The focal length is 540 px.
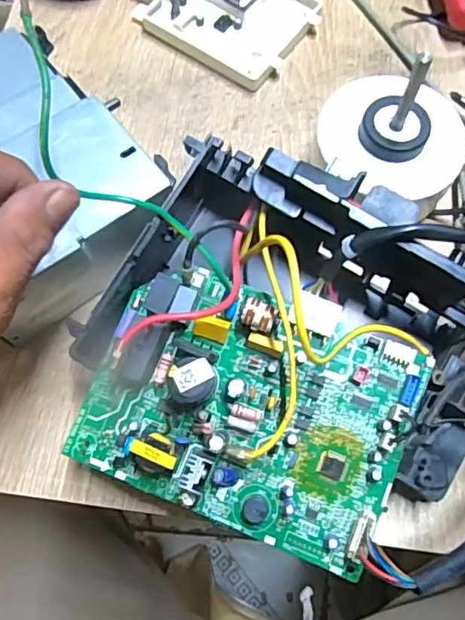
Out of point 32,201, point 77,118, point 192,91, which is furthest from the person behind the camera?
point 192,91

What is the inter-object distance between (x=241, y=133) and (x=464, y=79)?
0.173 meters

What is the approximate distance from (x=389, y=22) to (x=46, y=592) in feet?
1.696

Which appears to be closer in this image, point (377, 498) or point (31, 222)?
point (31, 222)

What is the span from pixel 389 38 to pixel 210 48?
0.454ft

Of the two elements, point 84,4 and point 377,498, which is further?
point 84,4

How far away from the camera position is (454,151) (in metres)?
0.323

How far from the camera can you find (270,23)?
1.332 feet

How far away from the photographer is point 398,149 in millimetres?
315

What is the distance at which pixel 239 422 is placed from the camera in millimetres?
268

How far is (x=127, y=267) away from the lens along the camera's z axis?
0.269 metres

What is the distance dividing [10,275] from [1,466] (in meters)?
0.148

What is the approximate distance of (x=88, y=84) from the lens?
400 mm

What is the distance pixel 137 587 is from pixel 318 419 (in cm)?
28.0

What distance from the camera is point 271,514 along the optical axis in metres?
0.269

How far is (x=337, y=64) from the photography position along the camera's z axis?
0.407 metres

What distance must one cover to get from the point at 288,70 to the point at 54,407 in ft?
0.955

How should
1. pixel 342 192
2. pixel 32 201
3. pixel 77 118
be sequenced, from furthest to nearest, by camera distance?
pixel 77 118 > pixel 342 192 > pixel 32 201

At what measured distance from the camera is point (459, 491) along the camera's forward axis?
30.6cm

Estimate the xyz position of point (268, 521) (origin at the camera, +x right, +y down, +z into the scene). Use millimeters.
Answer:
(18, 104, 268)

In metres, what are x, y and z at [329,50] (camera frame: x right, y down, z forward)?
(0.074, -0.197, 0.410)

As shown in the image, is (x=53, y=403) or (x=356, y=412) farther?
(x=53, y=403)

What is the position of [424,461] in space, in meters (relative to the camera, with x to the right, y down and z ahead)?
(0.103, 0.081, 0.288)
